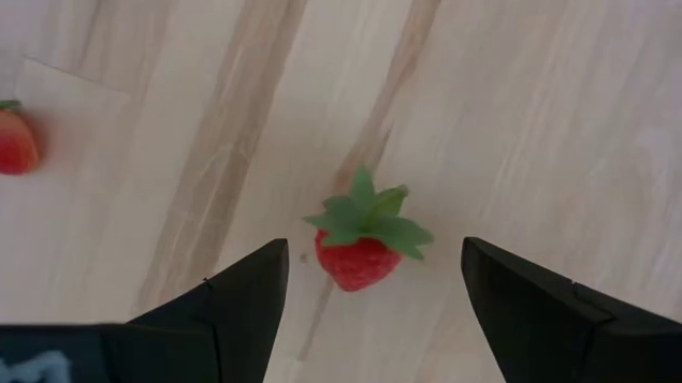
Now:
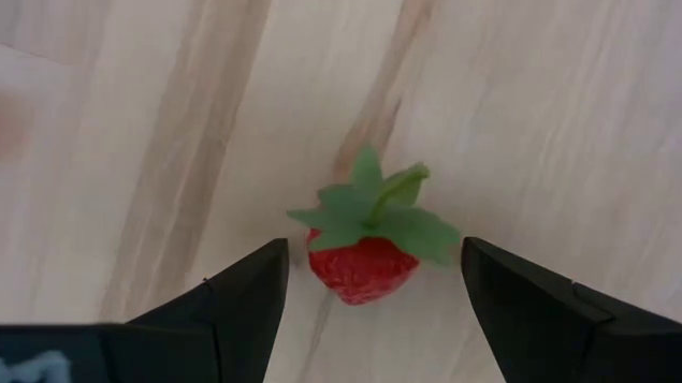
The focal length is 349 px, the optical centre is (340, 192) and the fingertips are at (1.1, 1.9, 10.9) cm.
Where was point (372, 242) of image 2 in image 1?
[366, 241]
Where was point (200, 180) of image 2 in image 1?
[228, 187]
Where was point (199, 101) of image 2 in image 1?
[230, 124]
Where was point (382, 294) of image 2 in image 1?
[373, 283]
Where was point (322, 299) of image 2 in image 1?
[323, 287]
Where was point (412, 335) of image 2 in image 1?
[395, 318]
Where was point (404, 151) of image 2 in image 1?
[392, 168]
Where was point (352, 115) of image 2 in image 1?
[352, 141]
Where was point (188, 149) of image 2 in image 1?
[220, 162]
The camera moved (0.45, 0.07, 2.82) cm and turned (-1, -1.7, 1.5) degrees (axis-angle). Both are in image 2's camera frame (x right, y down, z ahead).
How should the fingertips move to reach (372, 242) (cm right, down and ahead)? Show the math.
In image 1: (366, 241)
Lens distortion: small
With the camera's turn undone = (366, 241) rotated by (1, 1.7, -1.5) degrees = (378, 234)
Shift in y = 234 - 242 = -8 px, too small to triangulate
Depth ≈ 8.5 cm
Right of the camera = (x - centre x) * depth / focal length = (372 - 340) * 8.5 / 349 = 0.8 cm
Down from the camera = (y - centre y) * depth / focal length = (242 - 192) * 8.5 / 349 = 1.2 cm
From the fingertips = (right, down, depth) - fingertips = (0.8, 1.2, 8.5) - (1.1, 1.9, 10.9) = (-0.3, -0.7, -2.4) cm
If I closed now, would that point be between the fingertips? maybe
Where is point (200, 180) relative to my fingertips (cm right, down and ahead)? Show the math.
In image 1: (228, 187)
Lens distortion: small
With the camera's turn undone = (228, 187) rotated by (1, 1.7, -1.5) degrees = (239, 184)
Shift in x = 239 - 200 = 39 px
Pixels from centre = 239 - 340 = -101 px
Depth = (focal length * move right - pixels from centre * move ahead) / shift = (349 * 0.45 - (-101) * 2.82) / 39 = (157.05 - (-284.82)) / 39 = 441.87 / 39 = 11.3 cm
Right of the camera = (x - centre x) * depth / focal length = (200 - 340) * 11.3 / 349 = -4.5 cm
Down from the camera = (y - centre y) * depth / focal length = (180 - 192) * 11.3 / 349 = -0.4 cm
From the fingertips = (right, down, depth) - fingertips = (-4.5, -0.4, 11.3) - (1.1, 1.9, 10.9) = (-5.6, -2.3, 0.4) cm
If I closed now, would that point be between the fingertips? no
